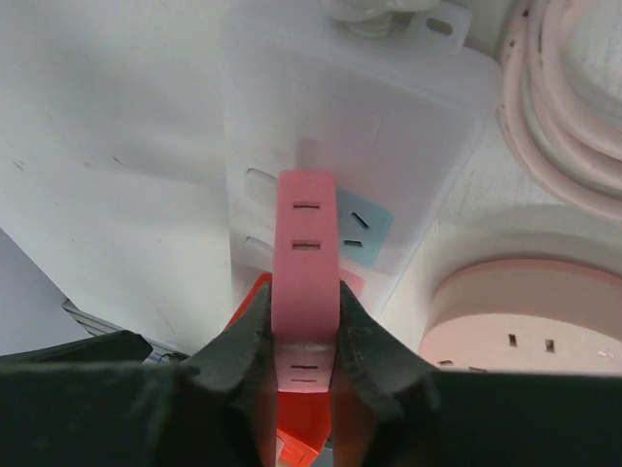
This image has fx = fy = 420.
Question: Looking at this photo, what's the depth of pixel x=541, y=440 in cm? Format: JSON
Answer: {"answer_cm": 3.1}

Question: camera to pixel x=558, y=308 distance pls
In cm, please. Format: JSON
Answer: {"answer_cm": 14.5}

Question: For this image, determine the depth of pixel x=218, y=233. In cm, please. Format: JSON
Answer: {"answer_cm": 25.7}

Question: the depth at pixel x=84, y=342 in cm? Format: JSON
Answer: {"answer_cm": 18.6}

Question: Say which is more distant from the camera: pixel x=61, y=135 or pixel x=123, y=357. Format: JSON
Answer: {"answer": "pixel x=61, y=135"}

